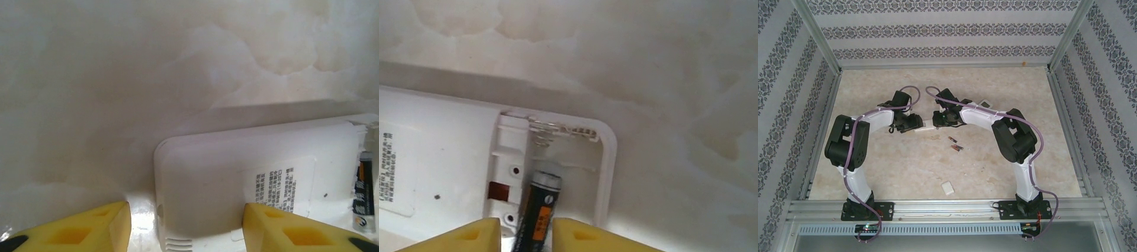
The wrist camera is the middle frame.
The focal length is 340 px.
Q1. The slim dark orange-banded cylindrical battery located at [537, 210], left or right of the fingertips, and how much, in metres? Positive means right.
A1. +0.003

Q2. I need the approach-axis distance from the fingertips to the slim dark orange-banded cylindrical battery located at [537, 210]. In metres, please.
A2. 0.012

